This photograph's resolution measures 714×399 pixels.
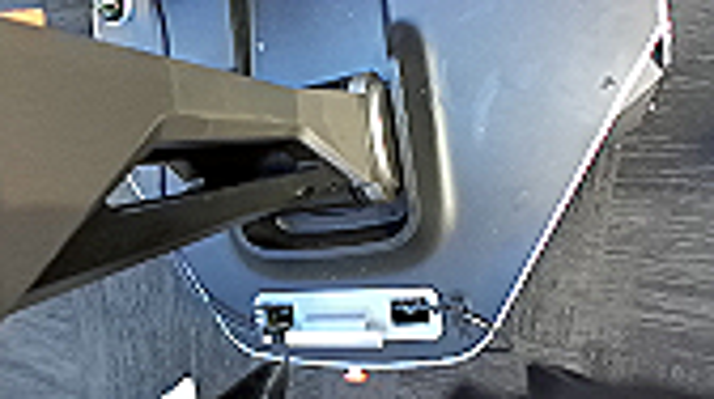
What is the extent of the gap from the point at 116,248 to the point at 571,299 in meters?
0.715

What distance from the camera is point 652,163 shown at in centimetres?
56.4

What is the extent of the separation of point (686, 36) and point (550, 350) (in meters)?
0.539

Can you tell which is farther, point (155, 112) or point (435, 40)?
point (435, 40)

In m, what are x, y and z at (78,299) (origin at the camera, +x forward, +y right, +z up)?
(1.050, -0.764, -0.275)

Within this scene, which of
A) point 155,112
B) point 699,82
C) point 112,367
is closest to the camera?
point 155,112

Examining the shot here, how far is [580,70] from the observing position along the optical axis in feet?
1.104

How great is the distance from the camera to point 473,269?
38.0 cm

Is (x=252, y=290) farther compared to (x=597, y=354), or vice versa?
(x=597, y=354)

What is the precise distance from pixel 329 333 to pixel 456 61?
314mm

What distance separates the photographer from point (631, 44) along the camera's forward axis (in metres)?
0.322

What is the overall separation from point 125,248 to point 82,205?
25 mm

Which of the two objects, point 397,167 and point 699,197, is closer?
point 397,167

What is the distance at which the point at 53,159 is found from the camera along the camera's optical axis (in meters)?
0.101

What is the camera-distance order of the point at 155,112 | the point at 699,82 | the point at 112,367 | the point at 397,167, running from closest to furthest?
the point at 155,112 → the point at 397,167 → the point at 699,82 → the point at 112,367

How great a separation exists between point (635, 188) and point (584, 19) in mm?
371

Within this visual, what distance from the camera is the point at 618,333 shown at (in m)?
0.631

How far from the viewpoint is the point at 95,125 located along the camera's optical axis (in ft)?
0.358

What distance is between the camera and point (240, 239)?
1.436ft

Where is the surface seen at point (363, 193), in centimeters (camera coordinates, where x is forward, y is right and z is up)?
(35.2, 1.6, 0.9)

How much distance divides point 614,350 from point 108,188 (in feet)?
2.607

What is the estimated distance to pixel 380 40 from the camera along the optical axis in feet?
1.375

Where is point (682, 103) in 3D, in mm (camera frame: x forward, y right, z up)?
(538, 490, 145)
